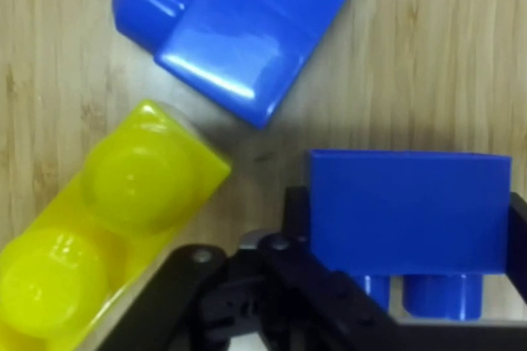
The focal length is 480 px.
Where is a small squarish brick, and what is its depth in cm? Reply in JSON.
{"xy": [408, 214], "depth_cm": 13.9}
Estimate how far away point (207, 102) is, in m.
0.169
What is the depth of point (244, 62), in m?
0.138
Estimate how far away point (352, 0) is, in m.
0.172
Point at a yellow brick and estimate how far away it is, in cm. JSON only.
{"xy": [57, 273], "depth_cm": 11.3}
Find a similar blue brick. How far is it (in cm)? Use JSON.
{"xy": [254, 18], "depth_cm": 13.7}
